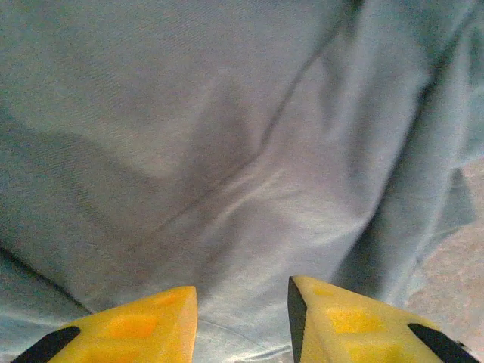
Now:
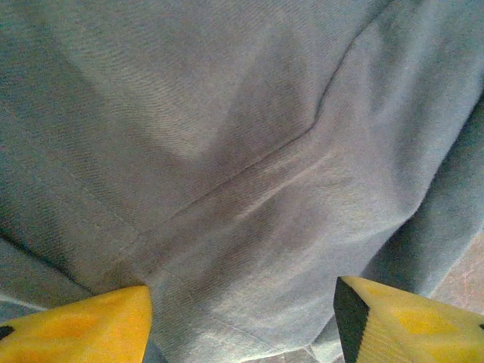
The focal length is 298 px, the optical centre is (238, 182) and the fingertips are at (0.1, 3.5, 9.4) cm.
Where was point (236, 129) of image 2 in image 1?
[196, 159]
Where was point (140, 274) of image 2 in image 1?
[130, 283]
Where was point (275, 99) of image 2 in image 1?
[227, 132]
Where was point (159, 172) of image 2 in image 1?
[137, 197]
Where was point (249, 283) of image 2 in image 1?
[226, 287]
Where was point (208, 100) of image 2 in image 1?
[170, 139]
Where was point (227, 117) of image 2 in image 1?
[187, 150]
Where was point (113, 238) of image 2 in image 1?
[104, 254]
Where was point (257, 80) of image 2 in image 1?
[209, 120]
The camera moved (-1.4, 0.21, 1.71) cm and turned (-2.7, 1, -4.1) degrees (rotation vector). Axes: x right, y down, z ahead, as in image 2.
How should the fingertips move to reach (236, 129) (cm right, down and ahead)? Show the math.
Same point in image 1: (196, 159)
Lens distortion: small
Without the rotation = (196, 159) rotated by (2.7, -1, 4.1) degrees = (193, 142)
Parallax in x = 193 − 236 = -43 px
Pixels from centre = 193 − 238 = -45 px
Depth = (focal length × move right − pixels from centre × move ahead) / parallax = (298 × (-1.4) − (-45) × 1.71) / (-43) = (-417.2 − (-76.95)) / (-43) = -340.25 / (-43) = 7.9 cm
Right of the camera = (x − centre x) × depth / focal length = (236 − 238) × 7.9 / 298 = -0.1 cm
Down from the camera = (y − centre y) × depth / focal length = (129 − 182) × 7.9 / 298 = -1.4 cm
Offset = (right, down, depth) − fingertips = (-0.1, -1.4, 7.9) − (0.1, 3.5, 9.4) = (-0.2, -4.9, -1.5) cm
Between the fingers? no
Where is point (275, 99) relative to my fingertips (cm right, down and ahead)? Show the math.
Same point in image 1: (227, 132)
Lens distortion: small
Without the rotation = (227, 132) rotated by (2.7, -1, 4.1) degrees = (226, 117)
Parallax in x = 226 − 275 = -49 px
Pixels from centre = 226 − 238 = -12 px
Depth = (focal length × move right − pixels from centre × move ahead) / parallax = (298 × (-1.4) − (-12) × 1.71) / (-49) = (-417.2 − (-20.52)) / (-49) = -396.68 / (-49) = 8.1 cm
Right of the camera = (x − centre x) × depth / focal length = (275 − 238) × 8.1 / 298 = 1.0 cm
Down from the camera = (y − centre y) × depth / focal length = (99 − 182) × 8.1 / 298 = -2.3 cm
Offset = (right, down, depth) − fingertips = (1.0, -2.3, 8.1) − (0.1, 3.5, 9.4) = (0.9, -5.8, -1.3) cm
Between the fingers? no
